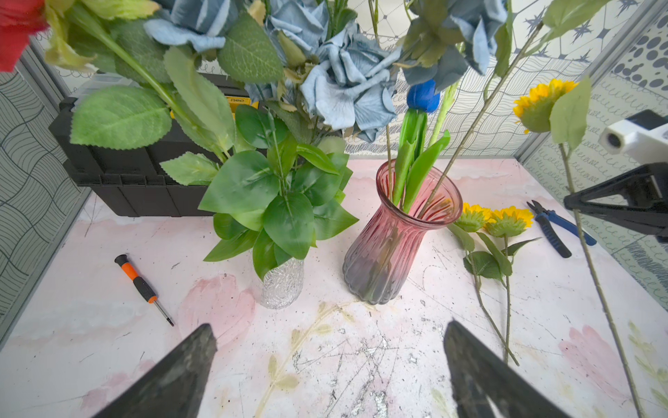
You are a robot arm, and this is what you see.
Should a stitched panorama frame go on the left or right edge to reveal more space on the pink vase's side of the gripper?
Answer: right
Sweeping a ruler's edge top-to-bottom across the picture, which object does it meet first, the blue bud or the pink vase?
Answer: the blue bud
